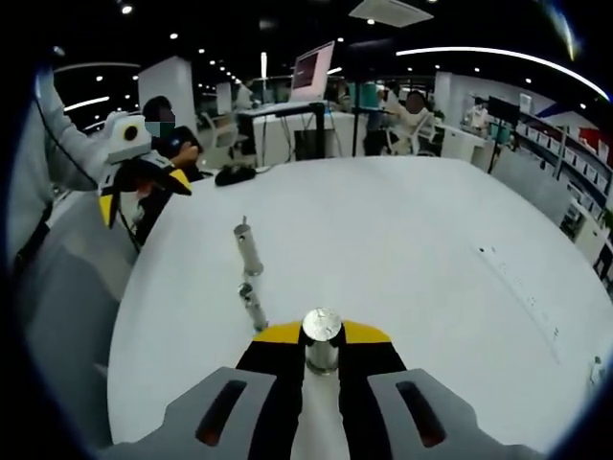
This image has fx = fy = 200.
Is the camera more than 0.2 m away from the surface at (309, 338)? Write 1 for yes and 0 for no.
Answer: 0
The surface at (392, 128) or the surface at (170, 92): which one is nearer the camera?
Answer: surface at (392, 128)
Measure the surface at (309, 338) to the surface at (170, 92), straight line. (Unit: m) Round it. Number only.
Answer: 4.92
Is the surface at (401, 274) or the surface at (356, 97) the nearer one?
Answer: surface at (401, 274)
For this image, is the surface at (444, 350) less than 0.4 m away from the camera? Write 1 for yes and 0 for no.
Answer: 1
camera to the surface at (481, 253) distance pls
(Unit: m) Round it. Number only.
Answer: 0.26
